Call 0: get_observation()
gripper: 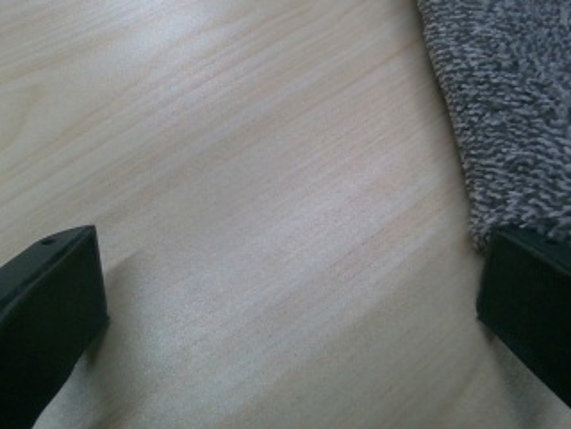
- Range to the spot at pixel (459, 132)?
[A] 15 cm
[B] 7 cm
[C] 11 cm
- C
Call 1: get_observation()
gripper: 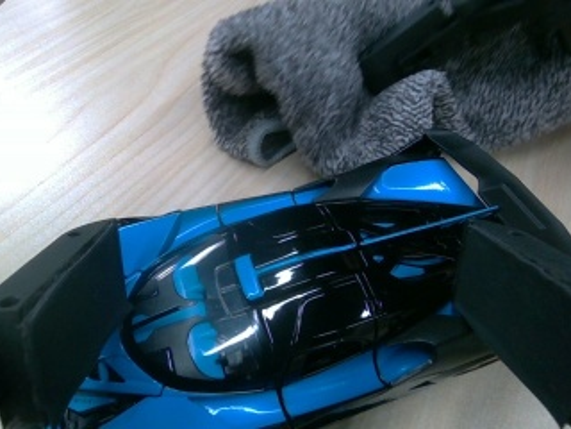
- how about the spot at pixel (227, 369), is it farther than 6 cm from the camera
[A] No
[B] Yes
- B
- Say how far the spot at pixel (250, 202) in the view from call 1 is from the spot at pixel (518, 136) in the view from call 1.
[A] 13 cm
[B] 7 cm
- A
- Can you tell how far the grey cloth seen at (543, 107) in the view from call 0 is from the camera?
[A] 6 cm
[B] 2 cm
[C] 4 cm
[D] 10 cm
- D
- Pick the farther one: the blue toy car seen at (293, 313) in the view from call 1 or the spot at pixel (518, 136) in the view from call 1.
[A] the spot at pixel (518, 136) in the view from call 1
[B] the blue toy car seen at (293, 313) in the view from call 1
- A
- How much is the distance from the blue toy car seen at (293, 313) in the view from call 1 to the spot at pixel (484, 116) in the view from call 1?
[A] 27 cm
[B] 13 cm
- B
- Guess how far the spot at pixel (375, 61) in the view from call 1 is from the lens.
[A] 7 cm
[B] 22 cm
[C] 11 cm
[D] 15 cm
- D
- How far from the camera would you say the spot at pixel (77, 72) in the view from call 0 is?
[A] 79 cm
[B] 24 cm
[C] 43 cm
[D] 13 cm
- D
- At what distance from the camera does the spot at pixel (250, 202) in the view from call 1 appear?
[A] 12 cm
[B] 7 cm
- A
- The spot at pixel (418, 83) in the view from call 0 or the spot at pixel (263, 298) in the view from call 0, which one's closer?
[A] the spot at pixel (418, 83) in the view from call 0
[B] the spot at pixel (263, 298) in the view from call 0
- B
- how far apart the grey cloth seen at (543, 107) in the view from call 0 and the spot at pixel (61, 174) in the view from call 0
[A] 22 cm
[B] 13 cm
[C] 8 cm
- B
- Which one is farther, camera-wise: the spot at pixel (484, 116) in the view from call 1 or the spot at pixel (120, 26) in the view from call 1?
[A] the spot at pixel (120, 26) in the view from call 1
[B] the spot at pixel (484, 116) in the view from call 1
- A
